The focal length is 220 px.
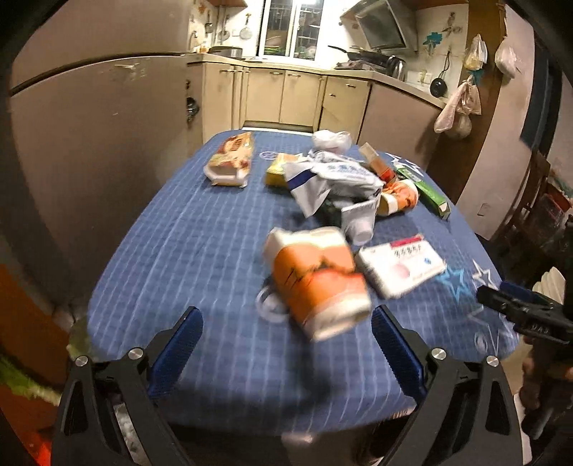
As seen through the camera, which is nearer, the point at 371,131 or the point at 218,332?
the point at 218,332

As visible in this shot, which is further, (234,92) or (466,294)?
(234,92)

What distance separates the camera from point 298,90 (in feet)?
6.60

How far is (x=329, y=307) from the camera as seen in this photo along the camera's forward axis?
0.466 ft

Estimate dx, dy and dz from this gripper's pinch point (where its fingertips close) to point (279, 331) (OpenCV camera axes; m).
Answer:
(-0.005, 0.039, 0.043)

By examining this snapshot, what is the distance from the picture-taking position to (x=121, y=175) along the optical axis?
0.35 meters

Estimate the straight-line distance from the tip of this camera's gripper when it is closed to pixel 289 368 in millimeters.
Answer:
66

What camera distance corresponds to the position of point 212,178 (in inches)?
12.25

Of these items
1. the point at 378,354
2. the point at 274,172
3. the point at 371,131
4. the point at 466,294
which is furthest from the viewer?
the point at 371,131

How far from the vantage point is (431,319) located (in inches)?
7.51

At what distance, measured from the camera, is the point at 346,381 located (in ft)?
0.48

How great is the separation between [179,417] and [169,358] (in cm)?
9.7

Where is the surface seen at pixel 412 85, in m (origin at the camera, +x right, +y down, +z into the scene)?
(0.968, -1.205, 1.140)

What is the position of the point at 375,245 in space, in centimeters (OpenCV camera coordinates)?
(11.4, 0.2, 26.3)

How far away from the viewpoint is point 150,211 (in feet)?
0.86

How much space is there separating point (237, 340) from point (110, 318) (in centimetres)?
12.9

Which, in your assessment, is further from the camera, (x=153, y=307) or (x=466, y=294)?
(x=466, y=294)

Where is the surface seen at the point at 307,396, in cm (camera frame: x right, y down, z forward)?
(1.6, 11.5, 13.7)

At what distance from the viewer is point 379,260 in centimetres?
22.5

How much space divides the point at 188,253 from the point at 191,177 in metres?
0.18

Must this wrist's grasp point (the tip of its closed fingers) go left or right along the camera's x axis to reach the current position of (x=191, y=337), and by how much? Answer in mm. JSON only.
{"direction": "left", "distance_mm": 47}

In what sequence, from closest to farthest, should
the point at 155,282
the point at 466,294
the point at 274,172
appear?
the point at 155,282, the point at 466,294, the point at 274,172

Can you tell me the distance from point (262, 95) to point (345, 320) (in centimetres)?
259.2

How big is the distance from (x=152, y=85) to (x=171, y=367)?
573mm

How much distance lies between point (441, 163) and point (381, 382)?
131.3 centimetres

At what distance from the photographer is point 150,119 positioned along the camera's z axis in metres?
0.40

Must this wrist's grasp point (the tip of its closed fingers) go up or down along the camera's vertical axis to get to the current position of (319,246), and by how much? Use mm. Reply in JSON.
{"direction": "up", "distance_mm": 32}
